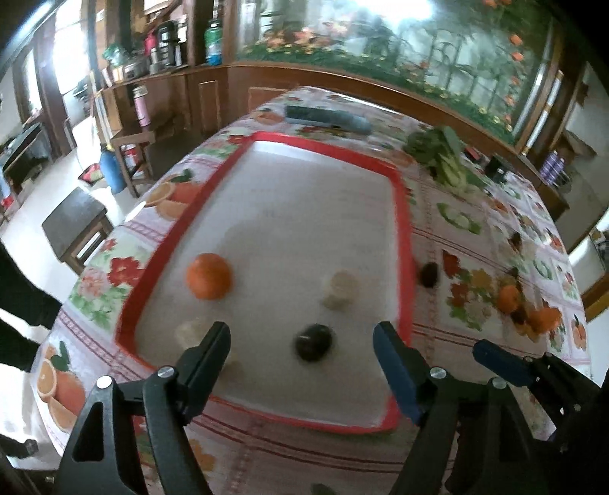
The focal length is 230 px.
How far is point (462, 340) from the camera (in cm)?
17.8
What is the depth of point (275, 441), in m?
0.12
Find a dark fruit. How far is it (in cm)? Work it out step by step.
Position in the image: (314, 342)
Endpoints: (299, 356), (328, 327)
Span in pixels = sqrt((328 - 299)**2 + (356 - 327)**2) = 41 px
Real span ~ 2.7 cm
Distance from the camera = focal length * real span / span in pixels = 230 * 2.7 / 41 = 15.1 cm
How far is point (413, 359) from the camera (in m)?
0.08
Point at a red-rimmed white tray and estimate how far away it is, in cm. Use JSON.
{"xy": [290, 212], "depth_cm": 23.6}
